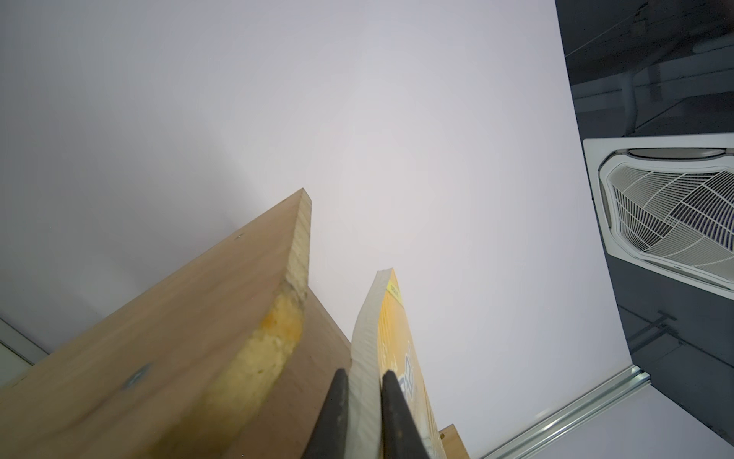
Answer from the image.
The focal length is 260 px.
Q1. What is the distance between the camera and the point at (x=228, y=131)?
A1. 37.3 cm

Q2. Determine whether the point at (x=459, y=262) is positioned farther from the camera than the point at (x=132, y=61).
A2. Yes

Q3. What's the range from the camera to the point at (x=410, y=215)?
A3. 45.7 cm

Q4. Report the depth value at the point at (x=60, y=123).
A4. 33.4 cm

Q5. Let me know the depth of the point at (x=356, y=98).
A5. 39.0 cm

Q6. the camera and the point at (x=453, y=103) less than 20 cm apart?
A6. No

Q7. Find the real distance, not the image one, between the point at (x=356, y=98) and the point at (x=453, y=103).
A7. 16.2 cm

